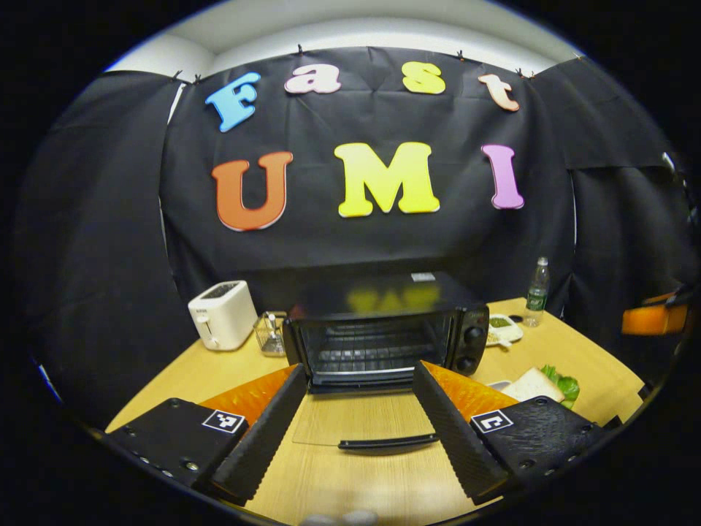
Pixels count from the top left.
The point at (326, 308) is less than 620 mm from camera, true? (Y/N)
Y
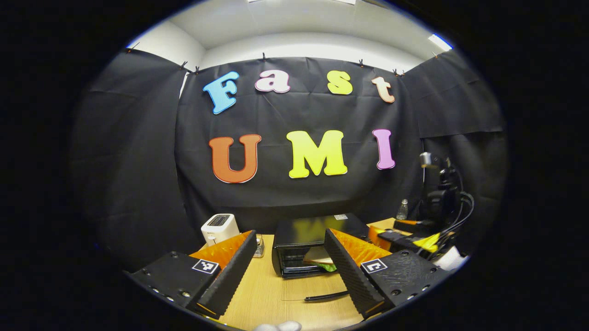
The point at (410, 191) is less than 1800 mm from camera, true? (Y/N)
Y
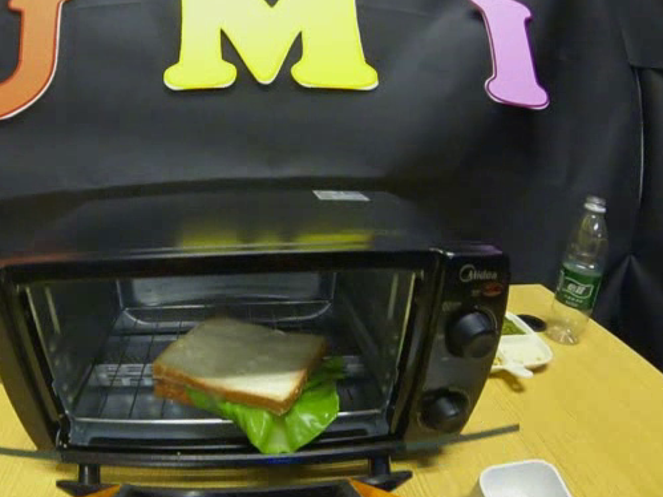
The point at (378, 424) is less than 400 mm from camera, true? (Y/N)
Y
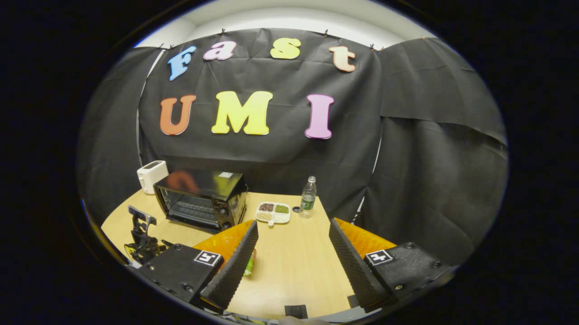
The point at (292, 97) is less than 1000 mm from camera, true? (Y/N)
Y
